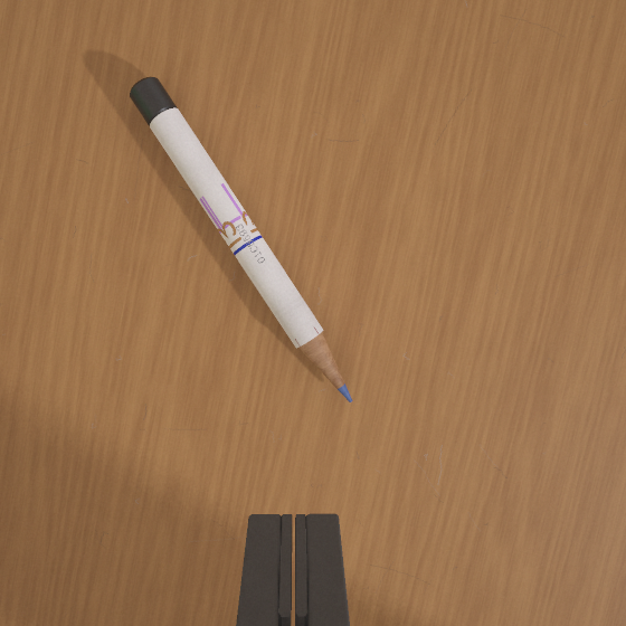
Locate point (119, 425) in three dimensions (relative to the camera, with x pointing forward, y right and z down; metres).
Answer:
(0.216, -0.075, 0.044)

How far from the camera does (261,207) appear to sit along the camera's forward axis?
20.9 cm

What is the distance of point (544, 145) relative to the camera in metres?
0.206

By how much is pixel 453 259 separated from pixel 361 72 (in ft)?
0.254

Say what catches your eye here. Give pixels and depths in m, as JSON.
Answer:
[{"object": "marker", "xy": [235, 226], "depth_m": 0.198}]

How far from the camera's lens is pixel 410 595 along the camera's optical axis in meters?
0.220

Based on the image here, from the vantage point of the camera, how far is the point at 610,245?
20.8 centimetres

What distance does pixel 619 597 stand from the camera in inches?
8.60

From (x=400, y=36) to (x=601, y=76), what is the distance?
75mm

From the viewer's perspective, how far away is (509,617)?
220 millimetres

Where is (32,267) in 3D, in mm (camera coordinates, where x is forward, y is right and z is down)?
(212, -107, -17)

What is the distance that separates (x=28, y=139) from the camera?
208 millimetres

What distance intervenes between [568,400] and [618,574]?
0.072m

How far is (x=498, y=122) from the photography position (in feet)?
0.675

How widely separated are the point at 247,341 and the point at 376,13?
0.130 meters
